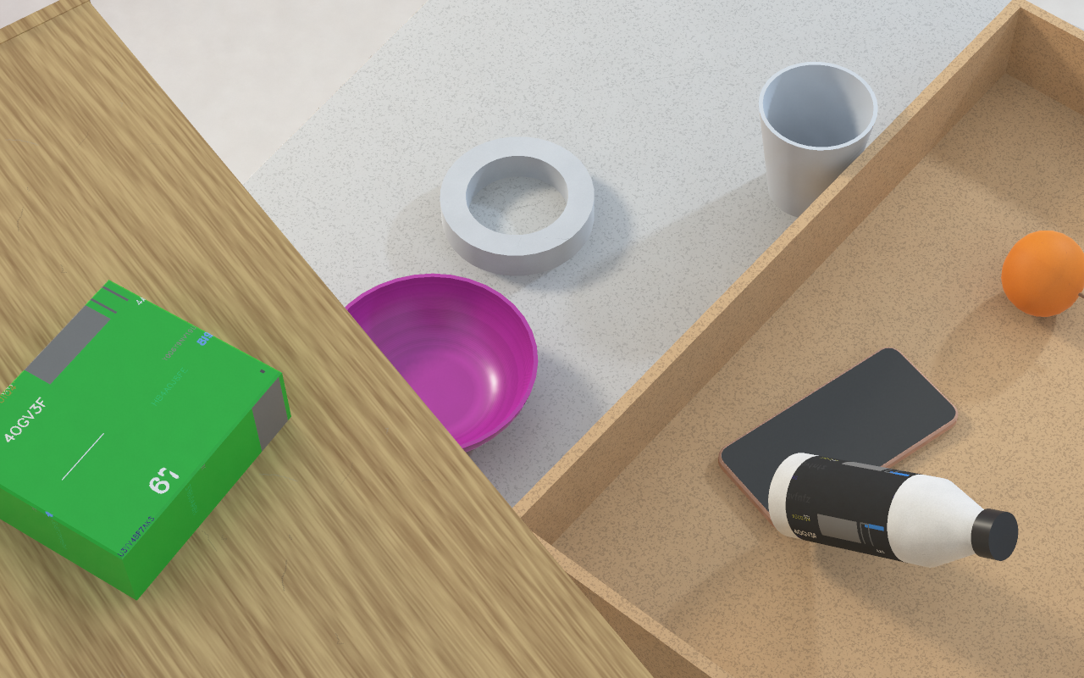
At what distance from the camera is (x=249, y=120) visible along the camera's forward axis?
8.996 ft

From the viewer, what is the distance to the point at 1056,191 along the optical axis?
5.186ft

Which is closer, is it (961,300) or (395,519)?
(395,519)

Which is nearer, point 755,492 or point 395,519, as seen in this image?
point 395,519

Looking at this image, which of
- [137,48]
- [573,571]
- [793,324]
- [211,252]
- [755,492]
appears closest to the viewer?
[211,252]

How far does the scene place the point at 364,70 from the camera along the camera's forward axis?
167.1 cm

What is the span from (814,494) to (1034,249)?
26.5 cm

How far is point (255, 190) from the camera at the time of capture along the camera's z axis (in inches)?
63.05

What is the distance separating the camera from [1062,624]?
136.9cm

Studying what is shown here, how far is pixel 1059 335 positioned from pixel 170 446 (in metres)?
0.970

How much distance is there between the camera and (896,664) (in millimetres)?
1355

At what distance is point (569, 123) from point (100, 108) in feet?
2.865

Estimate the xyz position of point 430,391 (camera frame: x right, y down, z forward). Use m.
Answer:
(-0.078, 0.037, 1.485)

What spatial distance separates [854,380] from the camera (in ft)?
4.837

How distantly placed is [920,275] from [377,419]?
902mm

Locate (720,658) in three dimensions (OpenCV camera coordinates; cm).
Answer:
(11.5, 20.5, 136.0)

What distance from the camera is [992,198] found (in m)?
1.578
